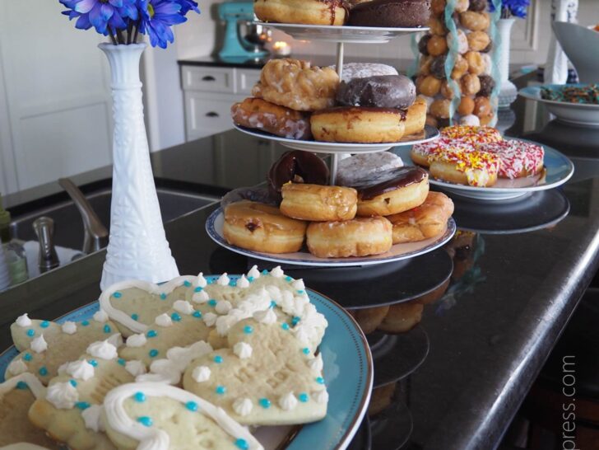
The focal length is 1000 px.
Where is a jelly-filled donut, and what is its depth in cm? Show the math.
Pixel: (350, 237)
Opposite edges: (306, 241), (392, 235)
Apparent size = √((392 − 306)² + (241 − 235)²) = 86 px
Actual size ≈ 9.2 cm
Depth = focal length × actual size / apparent size = 1000 × 9.2 / 86 = 107.0 cm
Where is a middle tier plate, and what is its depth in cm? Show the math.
Pixel: (332, 262)
Opposite edges: (208, 235), (445, 242)
Apparent size = √((445 − 208)² + (242 − 235)²) = 237 px
Actual size ≈ 25.9 cm
Depth = focal length × actual size / apparent size = 1000 × 25.9 / 237 = 109.3 cm
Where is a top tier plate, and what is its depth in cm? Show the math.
Pixel: (341, 32)
Opposite edges: (253, 22), (426, 30)
Apparent size = √((426 − 253)² + (30 − 22)²) = 173 px
Actual size ≈ 18.3 cm
Depth = focal length × actual size / apparent size = 1000 × 18.3 / 173 = 105.8 cm
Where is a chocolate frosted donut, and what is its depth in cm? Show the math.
Pixel: (378, 92)
Opposite edges: (336, 93), (415, 91)
Apparent size = √((415 − 336)² + (93 − 91)²) = 79 px
Actual size ≈ 8.4 cm
Depth = focal length × actual size / apparent size = 1000 × 8.4 / 79 = 106.3 cm
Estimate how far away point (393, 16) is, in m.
1.029
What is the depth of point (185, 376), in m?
0.770
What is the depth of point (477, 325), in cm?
98.3
